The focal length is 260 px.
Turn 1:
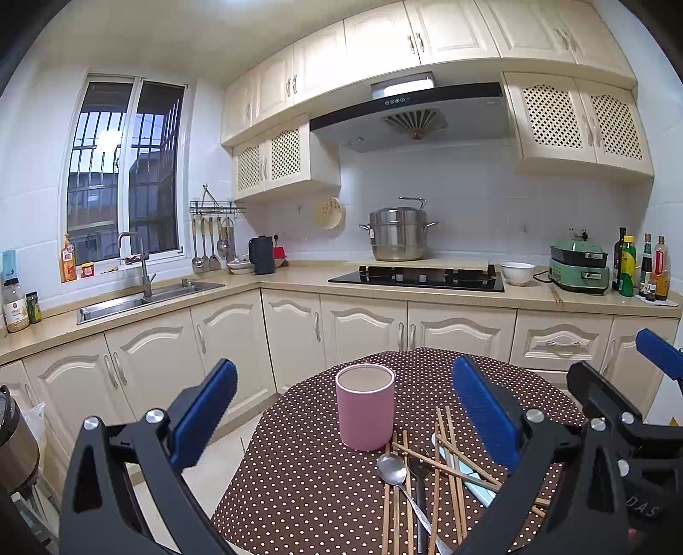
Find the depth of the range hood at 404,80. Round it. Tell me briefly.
Depth: 93 cm.
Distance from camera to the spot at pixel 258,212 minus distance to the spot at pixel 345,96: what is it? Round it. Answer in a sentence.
The spot at pixel 258,212 sits 85 cm further back.
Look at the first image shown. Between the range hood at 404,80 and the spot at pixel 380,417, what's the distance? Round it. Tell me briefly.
Somewhere around 131 cm.
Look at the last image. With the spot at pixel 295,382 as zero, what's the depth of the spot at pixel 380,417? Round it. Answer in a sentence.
I'd say -107 cm.
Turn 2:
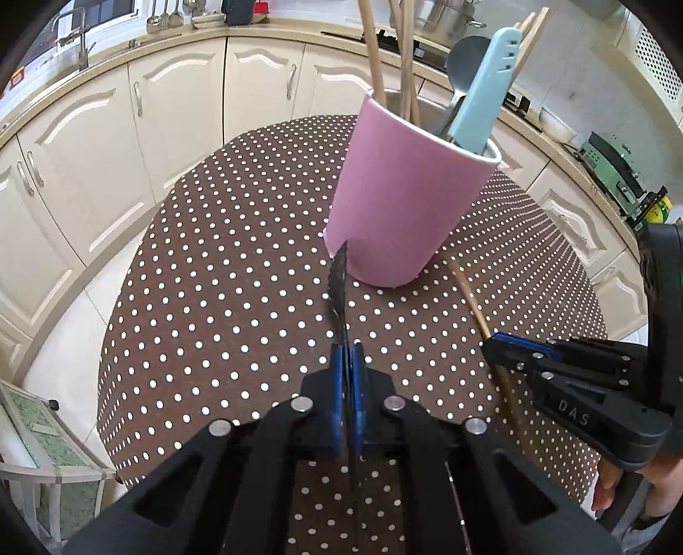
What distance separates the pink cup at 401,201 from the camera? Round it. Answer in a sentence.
I'd estimate 12 cm.
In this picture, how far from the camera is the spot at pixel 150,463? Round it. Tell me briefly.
About 9 cm from the camera.
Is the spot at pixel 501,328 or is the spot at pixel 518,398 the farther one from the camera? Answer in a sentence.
The spot at pixel 501,328 is farther.
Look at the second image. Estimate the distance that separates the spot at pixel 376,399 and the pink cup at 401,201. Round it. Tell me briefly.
Straight line: 9 cm.
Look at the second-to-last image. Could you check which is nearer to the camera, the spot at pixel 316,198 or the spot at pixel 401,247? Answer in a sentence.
That's the spot at pixel 401,247.
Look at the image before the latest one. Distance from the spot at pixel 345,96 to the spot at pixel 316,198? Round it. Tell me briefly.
Straight line: 76 cm.
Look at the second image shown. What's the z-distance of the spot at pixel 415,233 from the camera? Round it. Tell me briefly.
Around 14 cm.
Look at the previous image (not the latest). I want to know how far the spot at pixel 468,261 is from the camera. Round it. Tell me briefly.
Maybe 113 cm.
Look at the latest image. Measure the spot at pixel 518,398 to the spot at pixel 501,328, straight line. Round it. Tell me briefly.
Close to 6 cm.
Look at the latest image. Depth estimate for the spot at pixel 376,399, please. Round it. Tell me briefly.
Close to 8 cm.
